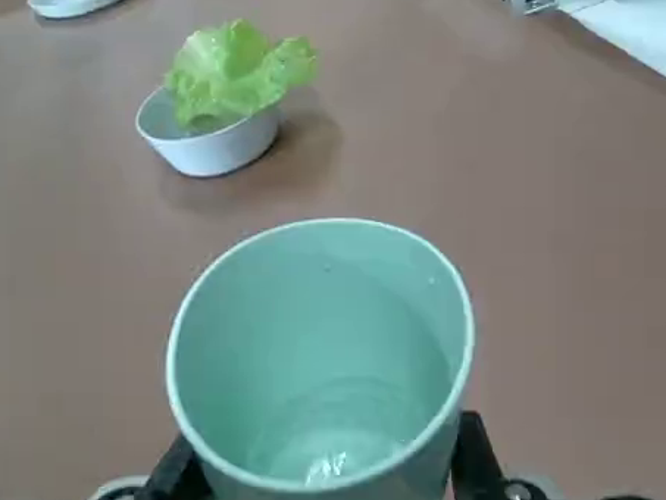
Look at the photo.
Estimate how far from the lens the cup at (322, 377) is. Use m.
0.175 m
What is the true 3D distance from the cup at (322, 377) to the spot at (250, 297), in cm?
3.9 cm
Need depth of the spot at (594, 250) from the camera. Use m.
0.333 m
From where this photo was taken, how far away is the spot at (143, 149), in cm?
53.1 cm
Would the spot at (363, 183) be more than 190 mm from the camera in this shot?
yes
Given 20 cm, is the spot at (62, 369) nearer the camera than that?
no
